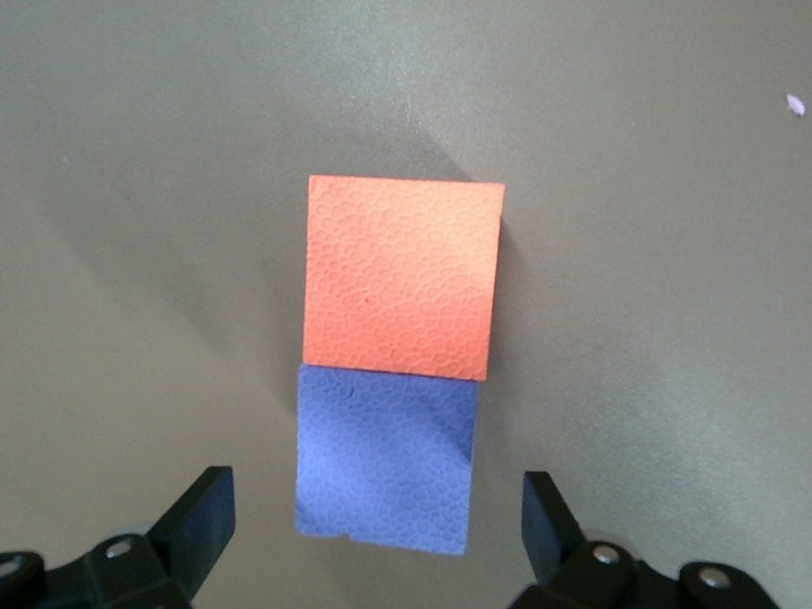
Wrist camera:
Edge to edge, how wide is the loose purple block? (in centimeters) Roughly 5.8 cm
